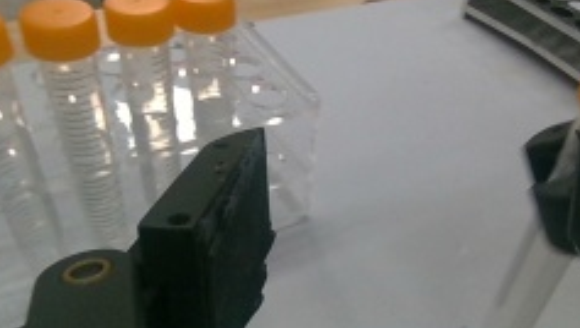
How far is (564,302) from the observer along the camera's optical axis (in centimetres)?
23.8

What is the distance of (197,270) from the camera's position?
7.2 centimetres

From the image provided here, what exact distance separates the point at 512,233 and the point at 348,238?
0.291 ft

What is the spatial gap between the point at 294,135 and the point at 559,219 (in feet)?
0.41

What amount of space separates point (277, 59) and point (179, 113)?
5.8cm

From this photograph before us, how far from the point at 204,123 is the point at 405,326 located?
12.1 cm

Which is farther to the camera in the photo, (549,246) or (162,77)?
(162,77)

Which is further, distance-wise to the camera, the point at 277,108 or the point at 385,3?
the point at 385,3

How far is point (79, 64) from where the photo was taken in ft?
0.56

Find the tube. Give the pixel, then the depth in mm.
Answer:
(532,270), 162 mm

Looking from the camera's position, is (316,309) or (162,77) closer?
(162,77)

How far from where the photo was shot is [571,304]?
9.30 inches

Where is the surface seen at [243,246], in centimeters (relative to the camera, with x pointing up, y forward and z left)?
(-1.3, 8.7, 0.7)

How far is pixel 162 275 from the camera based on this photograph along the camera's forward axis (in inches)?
2.89

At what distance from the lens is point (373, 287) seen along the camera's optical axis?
243mm

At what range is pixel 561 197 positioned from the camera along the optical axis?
130 mm

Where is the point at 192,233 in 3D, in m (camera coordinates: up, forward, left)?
(-0.009, 0.071, 0.012)

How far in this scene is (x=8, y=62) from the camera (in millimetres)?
167
